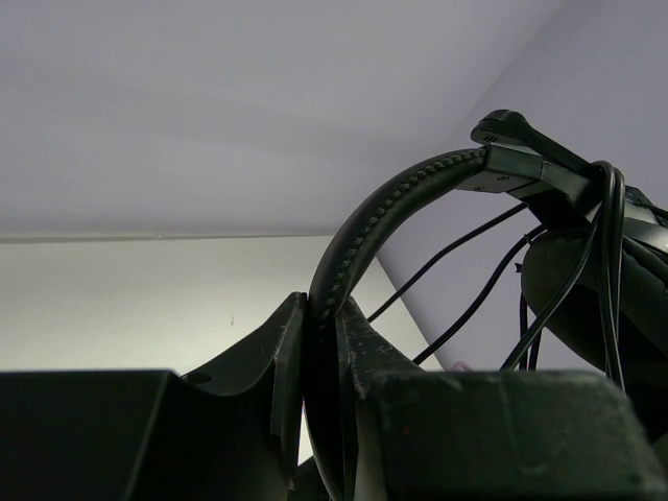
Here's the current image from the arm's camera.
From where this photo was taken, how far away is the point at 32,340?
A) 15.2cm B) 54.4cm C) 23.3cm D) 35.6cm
B) 54.4cm
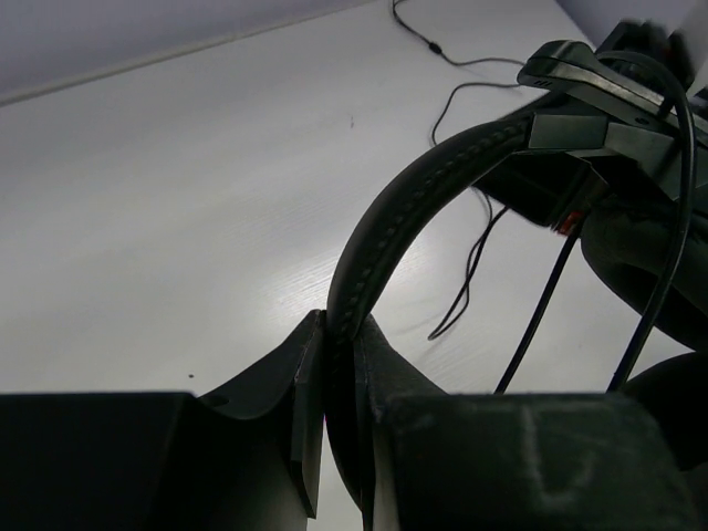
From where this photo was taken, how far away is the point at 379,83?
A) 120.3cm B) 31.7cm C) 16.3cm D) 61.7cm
D) 61.7cm
